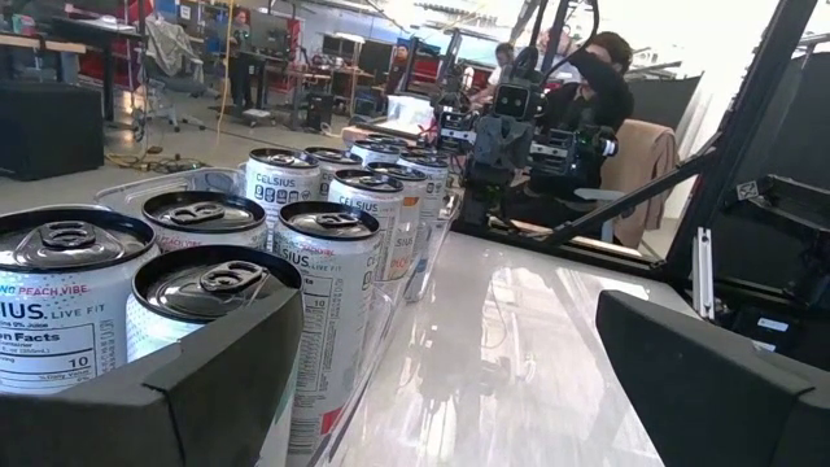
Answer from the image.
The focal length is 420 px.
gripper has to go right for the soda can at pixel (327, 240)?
no
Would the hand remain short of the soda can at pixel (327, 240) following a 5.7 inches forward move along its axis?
no
